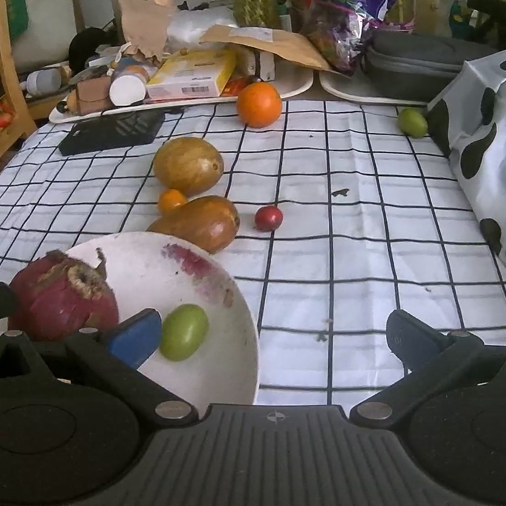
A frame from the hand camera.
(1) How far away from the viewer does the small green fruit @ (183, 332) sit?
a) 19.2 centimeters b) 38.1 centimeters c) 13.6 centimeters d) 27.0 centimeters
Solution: a
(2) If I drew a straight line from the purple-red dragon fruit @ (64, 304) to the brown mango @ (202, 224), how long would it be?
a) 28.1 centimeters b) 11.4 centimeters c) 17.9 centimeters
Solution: b
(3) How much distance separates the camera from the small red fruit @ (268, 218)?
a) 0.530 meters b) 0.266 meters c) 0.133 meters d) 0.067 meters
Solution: b
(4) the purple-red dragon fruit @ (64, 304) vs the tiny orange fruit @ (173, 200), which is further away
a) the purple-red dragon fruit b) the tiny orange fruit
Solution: b
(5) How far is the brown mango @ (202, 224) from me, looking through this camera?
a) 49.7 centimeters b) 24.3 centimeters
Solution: b
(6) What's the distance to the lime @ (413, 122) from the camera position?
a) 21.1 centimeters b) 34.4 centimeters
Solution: b
